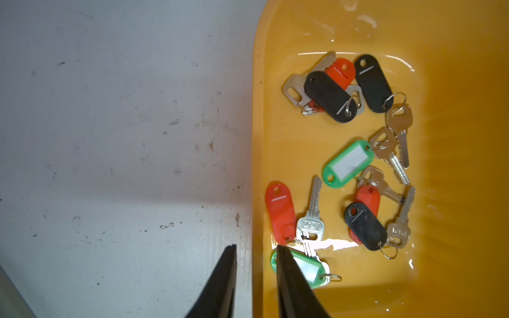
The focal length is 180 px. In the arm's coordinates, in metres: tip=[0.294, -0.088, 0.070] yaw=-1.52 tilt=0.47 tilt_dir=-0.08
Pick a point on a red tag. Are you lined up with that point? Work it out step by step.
Red tag: at (280, 211)
Going straight down, the gripper lands at: (255, 257)
Gap right in the picture ≈ 0.024 m
Gap up in the picture ≈ 0.008 m
Picture right, in the arm's axes = (cos(yaw), sin(yaw)) = (cos(-1.52), sin(-1.52)) = (0.051, -0.999)
Picture up, in the arm's axes = (-sin(yaw), cos(yaw)) = (0.999, 0.051)
Move = gap right · picture right + gap up · picture up = 0.024 · (0.051, -0.999) + 0.008 · (0.999, 0.051) = (0.009, -0.024) m
Goal = tip + move = (0.294, -0.088) + (0.009, -0.024) = (0.303, -0.112) m
Length of the move = √(0.009² + (-0.024)²) = 0.026 m
Lined up (within 0.02 m)? 0.026 ≥ 0.02, so no
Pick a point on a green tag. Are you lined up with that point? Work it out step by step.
Green tag: at (309, 270)
Going straight down, the gripper lands at: (255, 257)
Gap right in the picture ≈ 0.049 m
Gap up in the picture ≈ -0.041 m
Picture right, in the arm's axes = (cos(yaw), sin(yaw)) = (cos(-1.52), sin(-1.52)) = (0.051, -0.999)
Picture up, in the arm's axes = (-sin(yaw), cos(yaw)) = (0.999, 0.051)
Move = gap right · picture right + gap up · picture up = 0.049 · (0.051, -0.999) + (-0.041) · (0.999, 0.051) = (-0.038, -0.051) m
Goal = tip + move = (0.294, -0.088) + (-0.038, -0.051) = (0.256, -0.139) m
Length of the move = √((-0.038)² + (-0.051)²) = 0.064 m
Lined up (within 0.02 m)? 0.064 ≥ 0.02, so no
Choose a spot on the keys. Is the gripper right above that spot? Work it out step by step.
Keys: at (347, 162)
Going straight down, the gripper lands at: (255, 257)
Gap right in the picture ≈ 0.083 m
Gap up in the picture ≈ 0.046 m
Picture right, in the arm's axes = (cos(yaw), sin(yaw)) = (cos(-1.52), sin(-1.52)) = (0.051, -0.999)
Picture up, in the arm's axes = (-sin(yaw), cos(yaw)) = (0.999, 0.051)
Move = gap right · picture right + gap up · picture up = 0.083 · (0.051, -0.999) + 0.046 · (0.999, 0.051) = (0.050, -0.081) m
Goal = tip + move = (0.294, -0.088) + (0.050, -0.081) = (0.344, -0.169) m
Length of the move = √(0.050² + (-0.081)²) = 0.095 m
Lined up (within 0.02 m)? 0.095 ≥ 0.02, so no
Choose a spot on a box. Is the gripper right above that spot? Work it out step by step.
Box: at (258, 124)
Going straight down, the gripper lands at: (255, 257)
Gap right in the picture ≈ 0.001 m
Gap up in the picture ≈ 0.065 m
Picture right, in the arm's axes = (cos(yaw), sin(yaw)) = (cos(-1.52), sin(-1.52)) = (0.051, -0.999)
Picture up, in the arm's axes = (-sin(yaw), cos(yaw)) = (0.999, 0.051)
Move = gap right · picture right + gap up · picture up = 0.001 · (0.051, -0.999) + 0.065 · (0.999, 0.051) = (0.065, 0.002) m
Goal = tip + move = (0.294, -0.088) + (0.065, 0.002) = (0.359, -0.086) m
Length of the move = √(0.065² + 0.002²) = 0.065 m
Lined up (within 0.02 m)? 0.065 ≥ 0.02, so no
